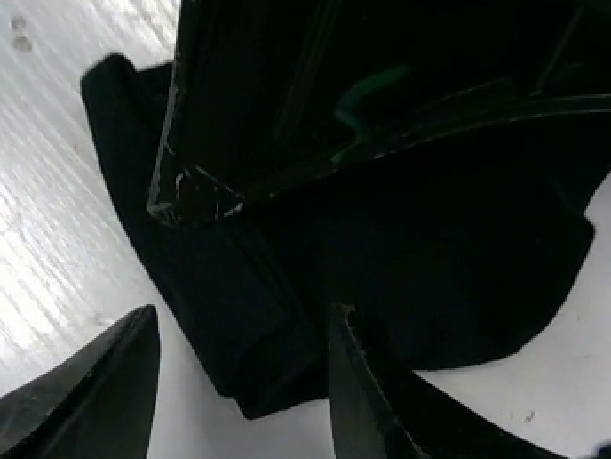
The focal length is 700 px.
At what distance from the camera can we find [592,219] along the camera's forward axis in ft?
0.628

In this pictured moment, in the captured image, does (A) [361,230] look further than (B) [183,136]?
Yes

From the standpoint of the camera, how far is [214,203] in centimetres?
15.5

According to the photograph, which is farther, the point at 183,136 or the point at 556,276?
the point at 556,276

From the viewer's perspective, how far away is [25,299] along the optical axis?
6.63 inches

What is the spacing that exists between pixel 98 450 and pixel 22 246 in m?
0.086

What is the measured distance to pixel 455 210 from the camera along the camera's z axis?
0.606ft

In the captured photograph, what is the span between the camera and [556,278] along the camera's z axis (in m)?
0.188

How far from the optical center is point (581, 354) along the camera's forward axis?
188mm

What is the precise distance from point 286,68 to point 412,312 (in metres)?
0.079

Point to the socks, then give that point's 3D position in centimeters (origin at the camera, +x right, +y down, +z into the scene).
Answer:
(235, 299), at (-1.7, 1.7, 17.2)

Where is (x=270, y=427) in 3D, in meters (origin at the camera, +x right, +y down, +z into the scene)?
(-0.009, 0.050, 0.175)

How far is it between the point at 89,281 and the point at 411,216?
0.083 m

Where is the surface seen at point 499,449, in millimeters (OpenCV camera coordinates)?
(21, 24, 78)

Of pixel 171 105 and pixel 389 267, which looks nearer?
pixel 171 105

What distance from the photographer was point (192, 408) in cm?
17.3

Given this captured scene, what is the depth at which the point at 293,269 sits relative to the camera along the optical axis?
176 mm

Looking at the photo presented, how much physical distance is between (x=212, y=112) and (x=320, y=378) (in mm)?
73
